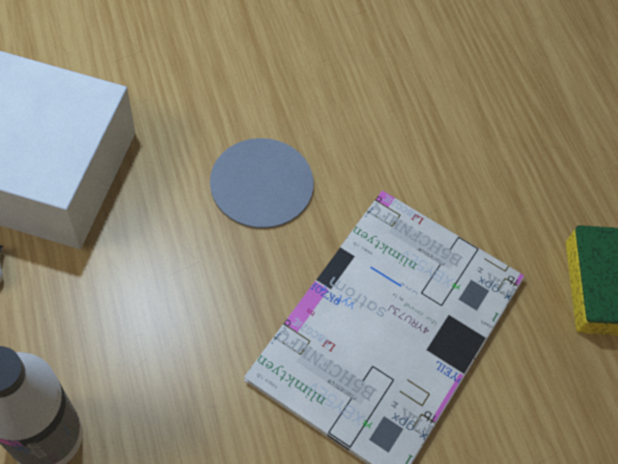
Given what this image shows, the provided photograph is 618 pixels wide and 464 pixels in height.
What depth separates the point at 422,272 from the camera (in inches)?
30.31

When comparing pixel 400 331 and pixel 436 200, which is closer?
pixel 400 331

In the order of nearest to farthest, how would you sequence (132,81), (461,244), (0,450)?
(0,450), (461,244), (132,81)

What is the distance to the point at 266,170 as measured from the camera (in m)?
0.81

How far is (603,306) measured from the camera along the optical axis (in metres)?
0.74

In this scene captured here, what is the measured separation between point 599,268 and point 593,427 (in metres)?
0.14

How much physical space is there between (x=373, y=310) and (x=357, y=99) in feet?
0.76

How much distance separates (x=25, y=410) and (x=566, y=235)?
1.640 feet

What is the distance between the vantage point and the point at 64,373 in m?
0.71

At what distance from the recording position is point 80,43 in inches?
34.31

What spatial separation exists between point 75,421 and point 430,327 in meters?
0.30

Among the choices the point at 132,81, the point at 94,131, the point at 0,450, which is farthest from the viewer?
the point at 132,81

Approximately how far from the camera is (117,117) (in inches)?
29.96

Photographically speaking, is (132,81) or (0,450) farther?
(132,81)

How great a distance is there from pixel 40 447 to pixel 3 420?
0.06 m

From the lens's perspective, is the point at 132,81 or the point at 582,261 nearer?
the point at 582,261

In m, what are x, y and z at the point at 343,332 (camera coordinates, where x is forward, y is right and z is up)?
(0.738, 0.029, -0.085)

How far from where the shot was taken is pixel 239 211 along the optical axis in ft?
2.60

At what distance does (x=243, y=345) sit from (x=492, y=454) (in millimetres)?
223

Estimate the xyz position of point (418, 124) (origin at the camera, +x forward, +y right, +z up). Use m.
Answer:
(0.856, 0.108, 0.106)

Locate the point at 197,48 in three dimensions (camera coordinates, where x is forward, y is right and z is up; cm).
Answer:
(87.9, -11.3, 18.5)

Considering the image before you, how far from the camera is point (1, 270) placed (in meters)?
0.74

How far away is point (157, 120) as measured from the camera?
0.84 meters
